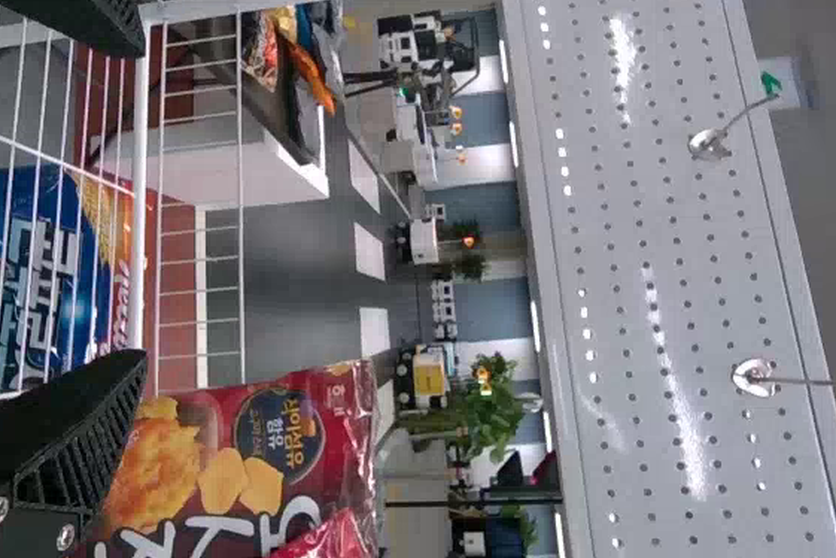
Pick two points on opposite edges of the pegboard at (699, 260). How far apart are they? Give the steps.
True span ≈ 16.2 cm
Edges: (557, 281), (777, 249)
Span in the image = √((777 - 557)² + (281 - 249)²) = 222 px
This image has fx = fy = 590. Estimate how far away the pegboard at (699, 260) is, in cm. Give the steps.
Depth = focal length × true span / span in the image = 590 × 16.2 / 222 = 43.1 cm
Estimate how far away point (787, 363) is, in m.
0.417
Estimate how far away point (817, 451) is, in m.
0.403
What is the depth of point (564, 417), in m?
0.431
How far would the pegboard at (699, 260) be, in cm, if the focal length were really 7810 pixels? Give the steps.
Depth = focal length × true span / span in the image = 7810 × 16.2 / 222 = 569.9 cm
